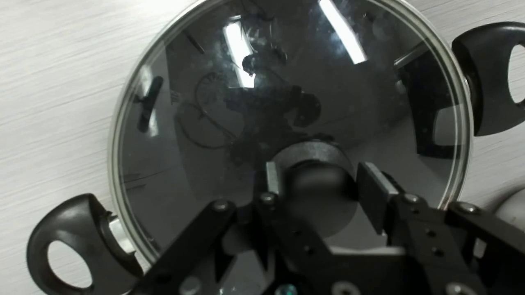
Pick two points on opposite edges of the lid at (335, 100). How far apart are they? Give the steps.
True size ≈ 24.4 cm
Opposite edges: (111, 143), (461, 77)
Apparent size = √((461 − 111)² + (143 − 77)²) = 356 px
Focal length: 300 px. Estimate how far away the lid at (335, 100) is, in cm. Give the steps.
Distance from the camera = focal length × true size / apparent size = 300 × 24.4 / 356 = 20.6 cm
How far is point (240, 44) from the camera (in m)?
0.196
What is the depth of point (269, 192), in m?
0.128
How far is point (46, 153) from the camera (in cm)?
30.4
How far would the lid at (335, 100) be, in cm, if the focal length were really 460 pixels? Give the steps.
Distance from the camera = focal length × true size / apparent size = 460 × 24.4 / 356 = 31.5 cm
